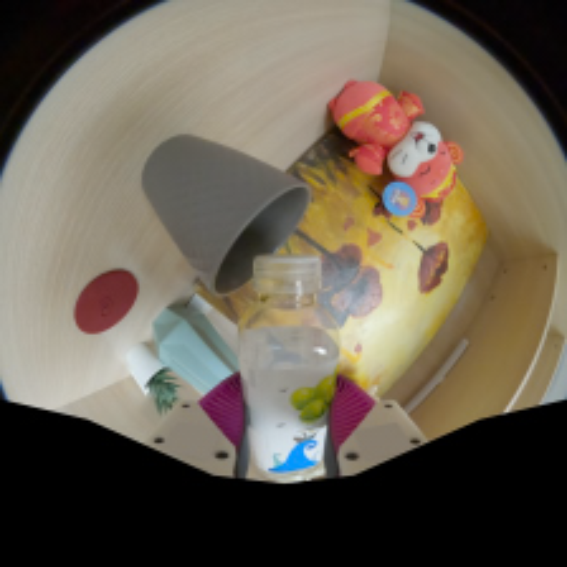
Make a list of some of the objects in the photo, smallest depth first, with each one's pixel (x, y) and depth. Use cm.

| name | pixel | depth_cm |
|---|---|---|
| gray cup | [224, 206] | 9.4 |
| red round coaster | [110, 297] | 17.1 |
| red plush toy | [386, 127] | 21.6 |
| small potted plant | [150, 373] | 26.6 |
| light blue vase | [186, 340] | 28.2 |
| yellow floral placemat | [391, 282] | 33.4 |
| white stick | [459, 350] | 34.4 |

